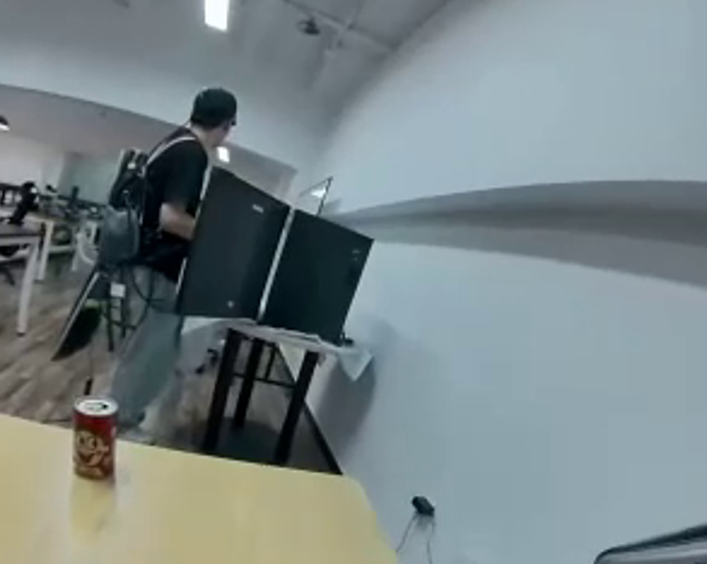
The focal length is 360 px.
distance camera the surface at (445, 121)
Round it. 1.7 m
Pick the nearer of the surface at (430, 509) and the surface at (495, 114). the surface at (430, 509)
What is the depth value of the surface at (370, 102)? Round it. 3.2 m
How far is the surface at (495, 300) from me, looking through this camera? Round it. 1.2 m
